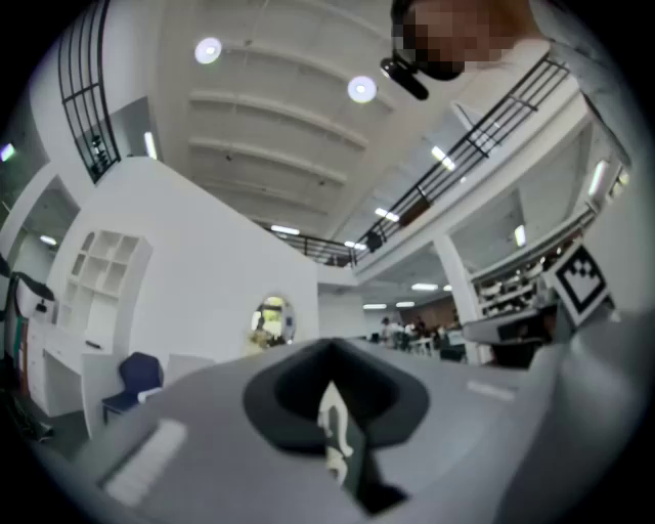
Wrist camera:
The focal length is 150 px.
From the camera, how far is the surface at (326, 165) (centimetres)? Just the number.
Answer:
467.9
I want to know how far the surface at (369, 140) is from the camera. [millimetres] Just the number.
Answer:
4104
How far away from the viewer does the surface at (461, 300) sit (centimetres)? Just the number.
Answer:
171.8
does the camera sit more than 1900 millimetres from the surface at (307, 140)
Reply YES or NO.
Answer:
YES.
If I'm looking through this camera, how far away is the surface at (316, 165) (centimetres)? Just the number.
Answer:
465.1
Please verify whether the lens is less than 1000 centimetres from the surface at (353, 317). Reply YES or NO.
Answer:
YES.
